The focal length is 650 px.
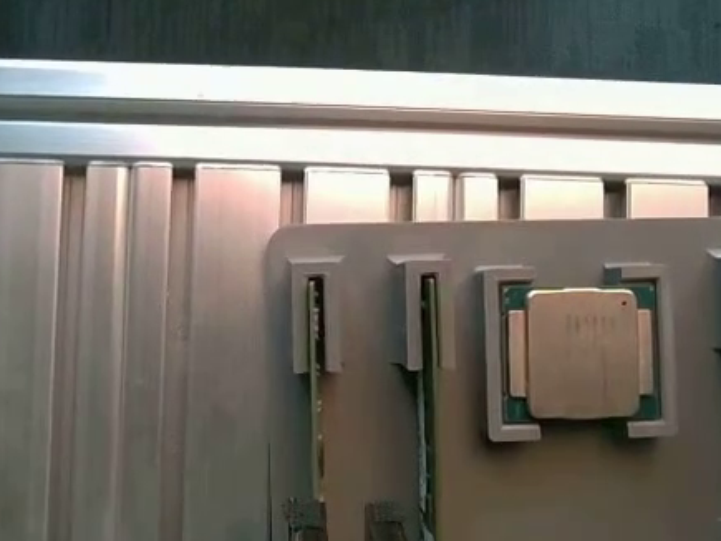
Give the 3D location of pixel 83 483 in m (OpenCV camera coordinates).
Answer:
(-0.100, 0.077, 0.229)

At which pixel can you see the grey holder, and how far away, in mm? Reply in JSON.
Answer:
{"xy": [566, 521], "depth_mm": 234}

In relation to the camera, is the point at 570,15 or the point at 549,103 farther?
the point at 570,15

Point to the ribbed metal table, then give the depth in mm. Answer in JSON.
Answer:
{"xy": [83, 407], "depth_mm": 230}

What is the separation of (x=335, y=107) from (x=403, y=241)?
56 millimetres

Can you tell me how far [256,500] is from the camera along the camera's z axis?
232 millimetres

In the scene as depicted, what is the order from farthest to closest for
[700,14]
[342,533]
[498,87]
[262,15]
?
[700,14]
[262,15]
[498,87]
[342,533]

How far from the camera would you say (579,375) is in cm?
22.2

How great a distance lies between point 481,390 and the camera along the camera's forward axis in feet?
0.761

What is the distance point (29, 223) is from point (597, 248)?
20.7 cm

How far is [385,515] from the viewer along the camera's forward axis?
14.4 cm

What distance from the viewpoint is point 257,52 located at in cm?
108.2

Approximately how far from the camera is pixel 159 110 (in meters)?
0.238

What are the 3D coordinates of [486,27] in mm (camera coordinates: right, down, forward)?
(215, -417, 1129)

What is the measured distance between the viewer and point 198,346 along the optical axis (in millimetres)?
233

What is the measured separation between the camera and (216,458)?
232 mm

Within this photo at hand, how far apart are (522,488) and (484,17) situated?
3.426ft

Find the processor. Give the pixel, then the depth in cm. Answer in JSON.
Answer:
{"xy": [579, 352], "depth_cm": 22.3}

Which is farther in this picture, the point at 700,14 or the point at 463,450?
the point at 700,14

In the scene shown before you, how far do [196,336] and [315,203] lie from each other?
0.065 meters
